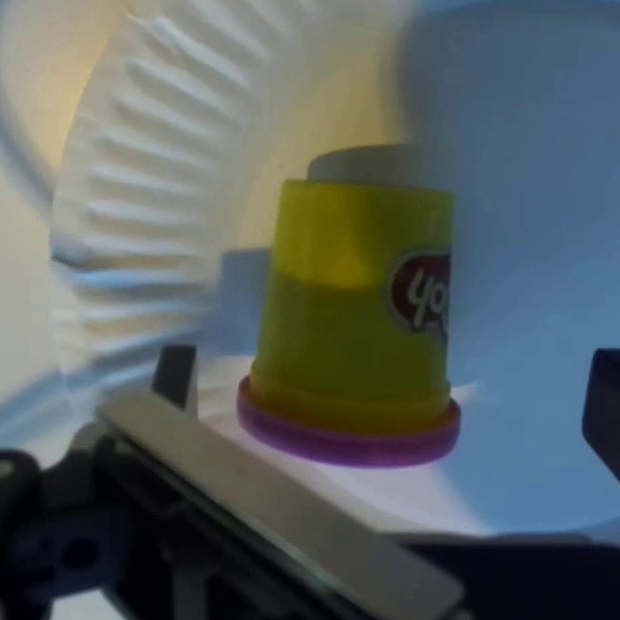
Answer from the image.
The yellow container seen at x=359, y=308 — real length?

54 millimetres

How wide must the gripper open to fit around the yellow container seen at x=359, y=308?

38 millimetres

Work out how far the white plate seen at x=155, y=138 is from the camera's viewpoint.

168 millimetres

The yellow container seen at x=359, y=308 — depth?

139 millimetres

